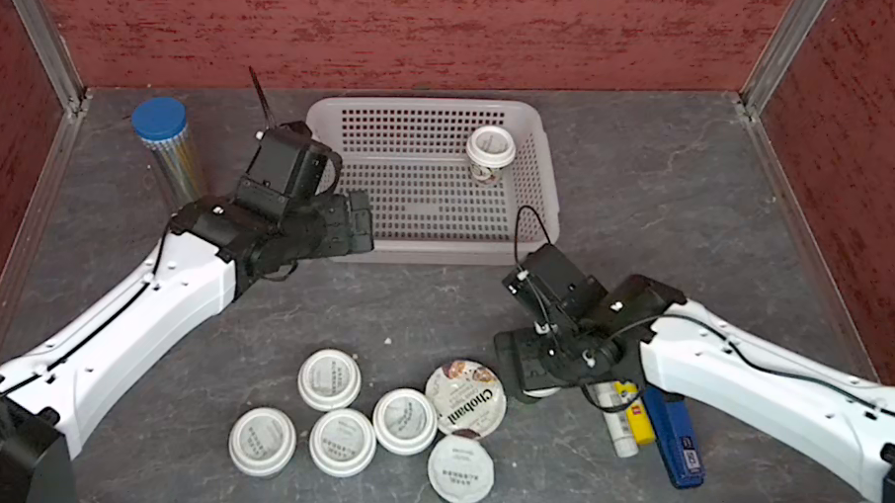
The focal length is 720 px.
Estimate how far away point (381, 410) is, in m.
0.809
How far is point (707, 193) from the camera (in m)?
1.110
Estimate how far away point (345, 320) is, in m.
0.966
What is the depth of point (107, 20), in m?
1.157
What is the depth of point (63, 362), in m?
0.463
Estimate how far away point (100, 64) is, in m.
1.226
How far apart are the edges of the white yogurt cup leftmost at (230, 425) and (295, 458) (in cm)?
8.1
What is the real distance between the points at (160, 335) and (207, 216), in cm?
11.3
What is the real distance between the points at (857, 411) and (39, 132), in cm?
114.2
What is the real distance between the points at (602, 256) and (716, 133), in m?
0.342
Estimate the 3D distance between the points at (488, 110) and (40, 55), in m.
0.732
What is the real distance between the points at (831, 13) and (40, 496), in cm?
117.2
